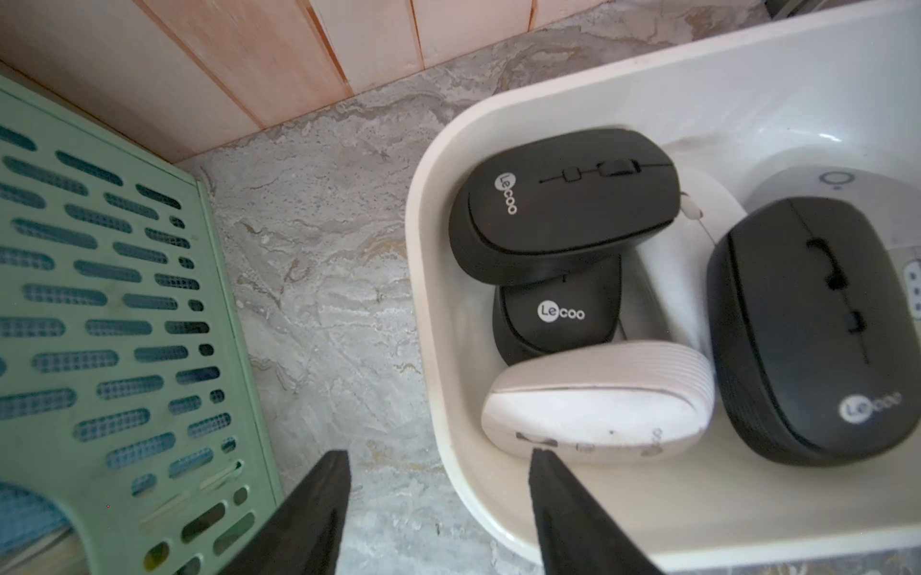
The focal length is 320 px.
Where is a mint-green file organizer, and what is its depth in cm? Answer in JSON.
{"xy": [125, 324], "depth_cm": 14.0}
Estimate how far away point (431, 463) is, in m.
0.18
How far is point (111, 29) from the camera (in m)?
0.15
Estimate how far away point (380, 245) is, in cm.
19.7
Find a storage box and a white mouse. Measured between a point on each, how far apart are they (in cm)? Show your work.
Storage box: at (648, 85), depth ≈ 12.7 cm
White mouse: at (598, 403), depth ≈ 12.3 cm
Offset across the image ≈ 11.8 cm
Depth offset = 12.7 − 12.3 = 0.4 cm
Distance = √(offset across the image² + depth offset²) = √(11.8² + 0.4²) = 11.8 cm
